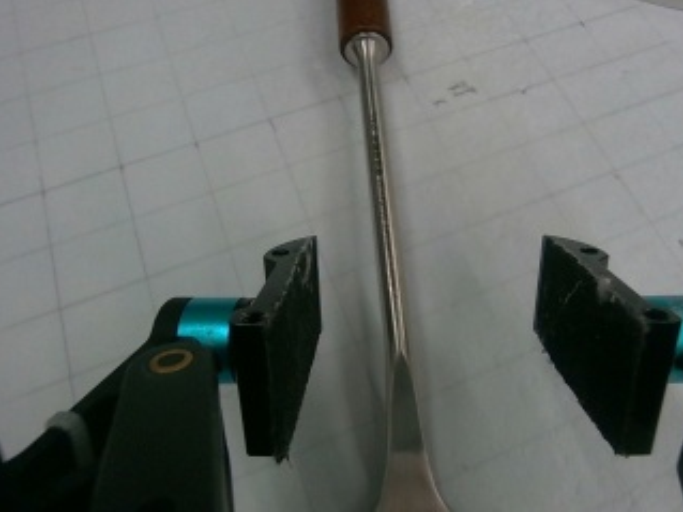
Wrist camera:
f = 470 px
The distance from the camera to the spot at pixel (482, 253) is 0.131 metres.
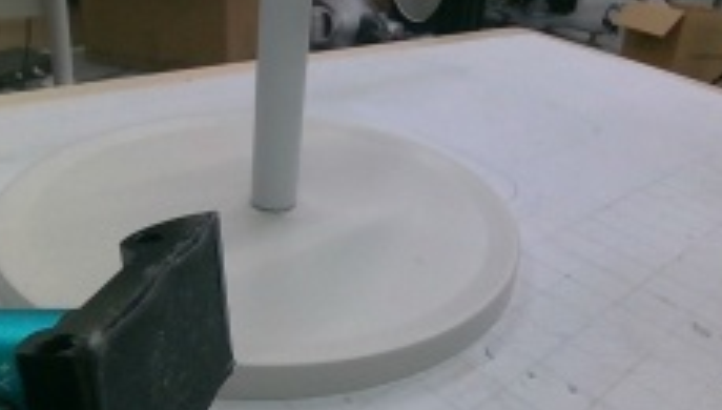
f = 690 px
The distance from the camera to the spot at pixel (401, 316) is 0.234 metres.
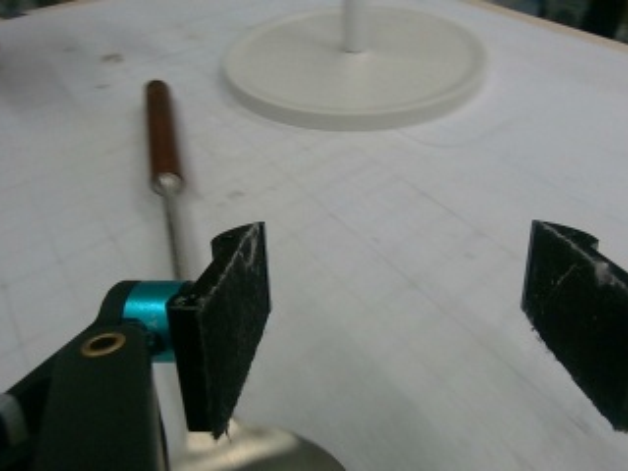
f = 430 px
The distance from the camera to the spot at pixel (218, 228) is 0.221 metres.
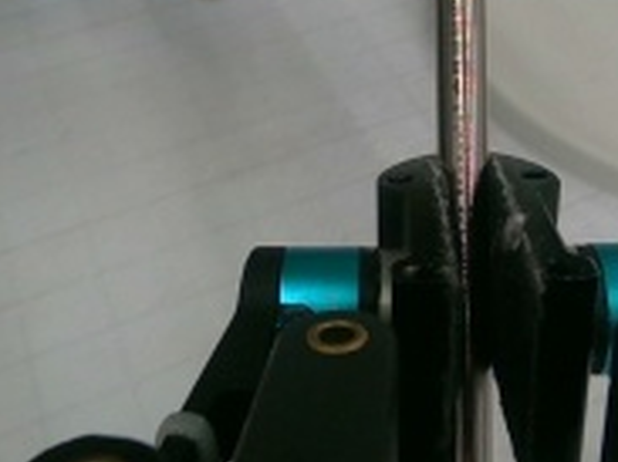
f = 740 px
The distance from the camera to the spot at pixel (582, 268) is 0.075 metres.
